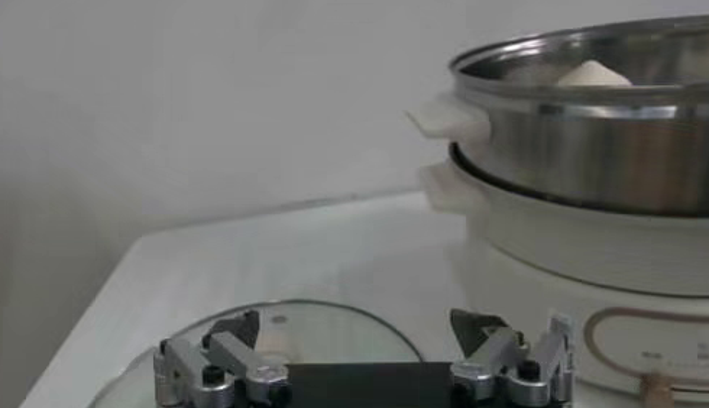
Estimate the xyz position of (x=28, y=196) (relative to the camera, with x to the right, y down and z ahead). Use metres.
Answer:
(-0.484, -0.012, 0.676)

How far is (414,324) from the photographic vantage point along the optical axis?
44.1 centimetres

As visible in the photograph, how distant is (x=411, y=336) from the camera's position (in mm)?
427

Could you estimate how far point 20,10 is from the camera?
0.584 meters

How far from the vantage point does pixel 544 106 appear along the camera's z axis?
28.2 centimetres

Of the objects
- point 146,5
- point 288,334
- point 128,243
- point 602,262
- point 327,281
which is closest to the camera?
point 602,262

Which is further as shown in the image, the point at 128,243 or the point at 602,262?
the point at 128,243

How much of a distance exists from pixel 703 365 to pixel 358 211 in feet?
1.456

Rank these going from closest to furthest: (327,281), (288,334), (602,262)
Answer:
(602,262), (288,334), (327,281)

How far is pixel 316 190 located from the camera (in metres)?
0.712

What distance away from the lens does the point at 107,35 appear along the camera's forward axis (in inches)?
23.83

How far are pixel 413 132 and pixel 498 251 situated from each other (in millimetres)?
354

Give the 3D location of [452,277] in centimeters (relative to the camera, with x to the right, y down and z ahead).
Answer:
(10.2, 7.7, 50.3)

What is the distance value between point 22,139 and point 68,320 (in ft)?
1.005

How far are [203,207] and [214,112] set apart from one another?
147mm

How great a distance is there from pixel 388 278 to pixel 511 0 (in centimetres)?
40.4

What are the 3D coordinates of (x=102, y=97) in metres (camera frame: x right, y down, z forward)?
(-0.347, -0.146, 0.634)

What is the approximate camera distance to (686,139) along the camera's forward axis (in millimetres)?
249

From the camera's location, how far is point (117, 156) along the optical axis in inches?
26.28

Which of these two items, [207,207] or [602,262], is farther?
[207,207]

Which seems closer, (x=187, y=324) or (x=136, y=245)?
(x=187, y=324)

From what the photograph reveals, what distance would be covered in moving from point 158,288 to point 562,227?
444 millimetres

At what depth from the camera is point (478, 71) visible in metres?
0.441
